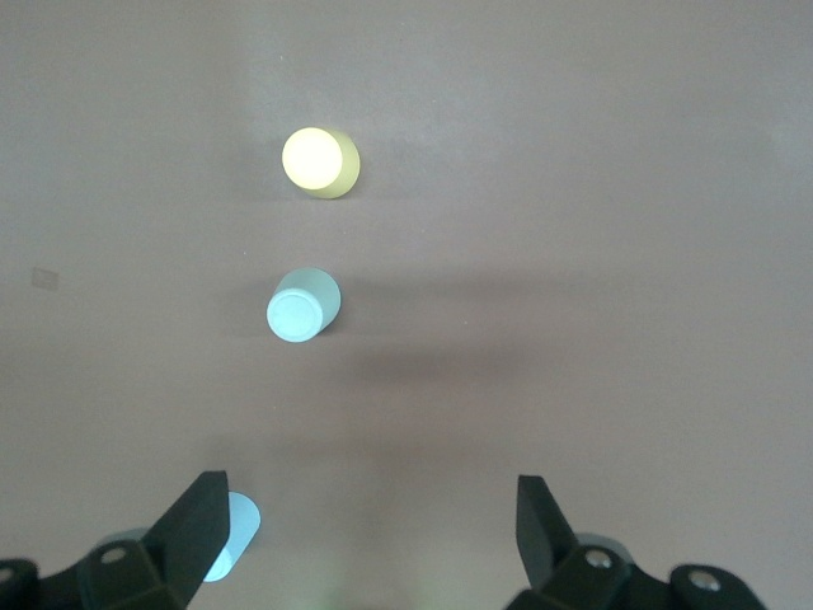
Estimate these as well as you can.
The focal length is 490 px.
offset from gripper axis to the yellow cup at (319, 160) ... left by 7cm, then up by 16cm
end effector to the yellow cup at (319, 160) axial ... 32cm
